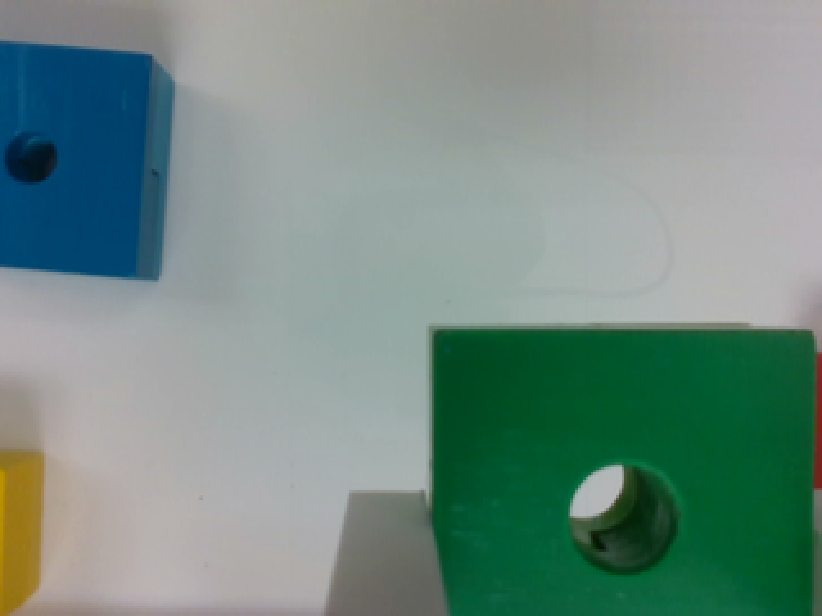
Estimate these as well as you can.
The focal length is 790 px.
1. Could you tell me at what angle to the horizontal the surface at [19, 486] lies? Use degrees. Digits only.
88
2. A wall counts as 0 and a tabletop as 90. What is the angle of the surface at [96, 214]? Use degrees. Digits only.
87
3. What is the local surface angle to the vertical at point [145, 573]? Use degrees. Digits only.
90
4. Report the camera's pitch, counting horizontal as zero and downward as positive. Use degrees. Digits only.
88
